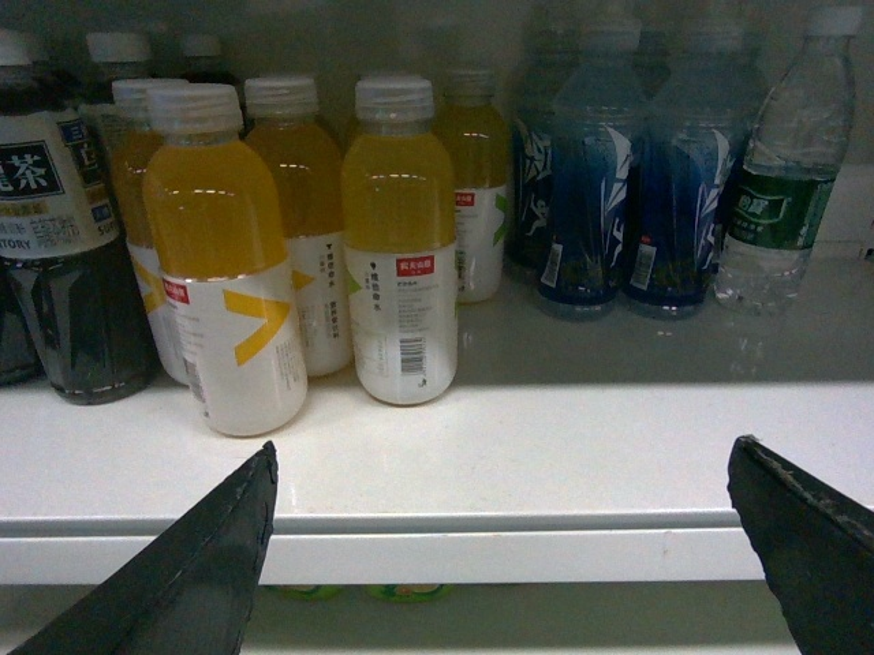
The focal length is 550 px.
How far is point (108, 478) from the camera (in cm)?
29.0
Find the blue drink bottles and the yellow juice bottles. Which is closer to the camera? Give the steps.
Blue drink bottles: at (601, 179), depth ≈ 40.1 cm
Yellow juice bottles: at (398, 232), depth ≈ 29.5 cm
Depths: 29.5 < 40.1
Closer: yellow juice bottles
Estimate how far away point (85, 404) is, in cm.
34.6
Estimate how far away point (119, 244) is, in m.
0.325
